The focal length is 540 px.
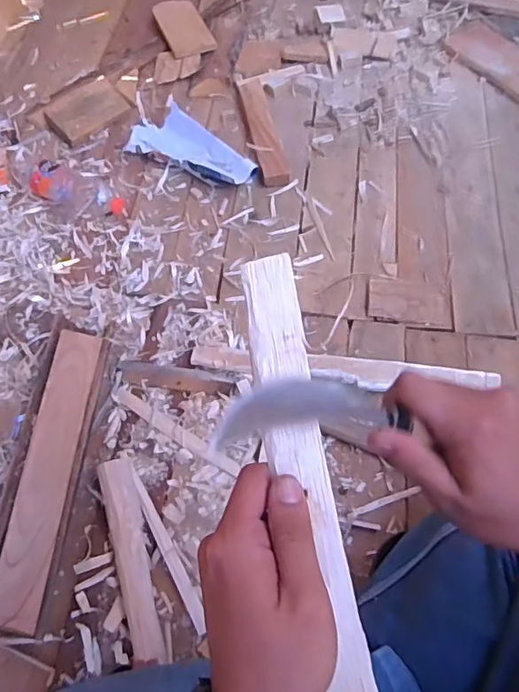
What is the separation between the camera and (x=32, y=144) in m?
1.053

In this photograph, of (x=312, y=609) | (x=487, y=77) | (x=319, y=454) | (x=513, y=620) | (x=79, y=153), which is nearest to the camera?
(x=312, y=609)

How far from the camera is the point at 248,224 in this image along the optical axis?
3.176 feet

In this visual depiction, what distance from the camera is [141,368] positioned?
0.815 m

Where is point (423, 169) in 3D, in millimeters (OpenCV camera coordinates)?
(304, -331, 1047)

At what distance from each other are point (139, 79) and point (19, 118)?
0.854ft

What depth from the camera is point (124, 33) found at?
4.095 feet

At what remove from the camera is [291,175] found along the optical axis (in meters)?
1.014

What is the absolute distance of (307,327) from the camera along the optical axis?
877 millimetres

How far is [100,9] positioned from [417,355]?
1.116 metres

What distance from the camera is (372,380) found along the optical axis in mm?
785

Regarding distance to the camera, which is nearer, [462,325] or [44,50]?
[462,325]

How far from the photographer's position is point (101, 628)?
637mm

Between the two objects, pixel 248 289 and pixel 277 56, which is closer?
pixel 248 289

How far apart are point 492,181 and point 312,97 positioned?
0.391 meters

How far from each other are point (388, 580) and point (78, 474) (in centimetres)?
39.9

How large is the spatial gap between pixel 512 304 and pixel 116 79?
2.908ft

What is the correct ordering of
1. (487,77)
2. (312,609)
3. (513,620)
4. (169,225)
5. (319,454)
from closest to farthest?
(312,609) < (319,454) < (513,620) < (169,225) < (487,77)

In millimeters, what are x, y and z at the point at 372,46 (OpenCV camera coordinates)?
(240, -645, 1203)

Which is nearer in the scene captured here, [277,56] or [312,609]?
[312,609]

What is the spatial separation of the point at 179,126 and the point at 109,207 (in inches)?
8.84

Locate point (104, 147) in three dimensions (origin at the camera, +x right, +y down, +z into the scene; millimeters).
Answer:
(-306, -390, 1064)

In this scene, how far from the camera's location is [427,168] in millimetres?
1050
